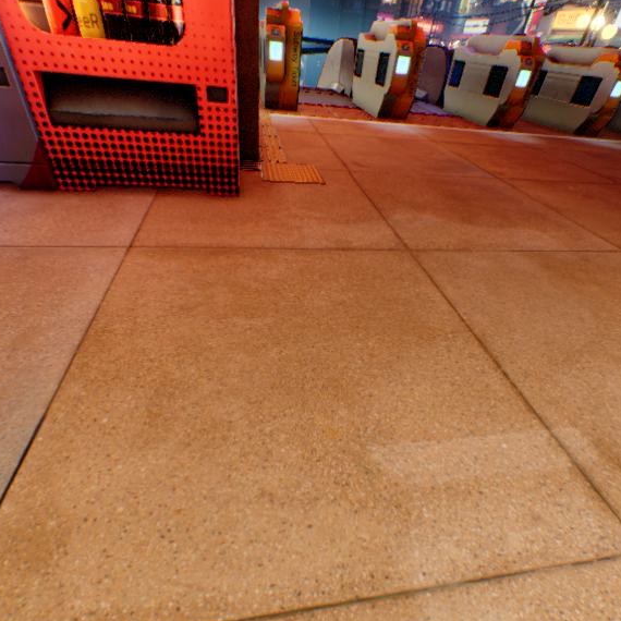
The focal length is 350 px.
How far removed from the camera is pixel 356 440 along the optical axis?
100cm

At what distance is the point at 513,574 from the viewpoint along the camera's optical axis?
76cm

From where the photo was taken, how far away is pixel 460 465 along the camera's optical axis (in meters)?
0.96

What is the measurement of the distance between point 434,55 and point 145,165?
8137 mm

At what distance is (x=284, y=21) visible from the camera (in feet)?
15.1

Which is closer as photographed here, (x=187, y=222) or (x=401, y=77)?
(x=187, y=222)

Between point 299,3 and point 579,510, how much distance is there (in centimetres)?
5320

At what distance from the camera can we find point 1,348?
1.16 meters

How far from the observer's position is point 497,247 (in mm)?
2146

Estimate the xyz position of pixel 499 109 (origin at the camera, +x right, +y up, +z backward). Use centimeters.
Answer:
(306, 324, -567)

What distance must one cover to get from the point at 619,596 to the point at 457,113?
304 inches

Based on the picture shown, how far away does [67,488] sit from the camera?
83cm

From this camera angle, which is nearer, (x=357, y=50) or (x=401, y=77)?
(x=401, y=77)

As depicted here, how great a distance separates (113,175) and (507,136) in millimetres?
5730

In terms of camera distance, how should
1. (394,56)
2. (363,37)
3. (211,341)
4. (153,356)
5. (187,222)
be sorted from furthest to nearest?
(363,37), (394,56), (187,222), (211,341), (153,356)

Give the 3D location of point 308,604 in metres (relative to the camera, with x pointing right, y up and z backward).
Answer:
(0.00, -0.59, -0.69)

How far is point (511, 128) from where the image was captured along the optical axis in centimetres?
629

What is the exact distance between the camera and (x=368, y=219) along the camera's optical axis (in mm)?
2319

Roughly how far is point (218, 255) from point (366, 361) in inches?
37.8

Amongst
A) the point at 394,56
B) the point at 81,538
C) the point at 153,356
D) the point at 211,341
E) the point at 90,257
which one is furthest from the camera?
the point at 394,56

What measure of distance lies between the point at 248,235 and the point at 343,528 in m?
1.55

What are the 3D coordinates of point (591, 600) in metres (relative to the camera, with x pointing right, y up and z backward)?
(0.61, -0.63, -0.74)

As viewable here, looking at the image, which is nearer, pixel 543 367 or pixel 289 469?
pixel 289 469
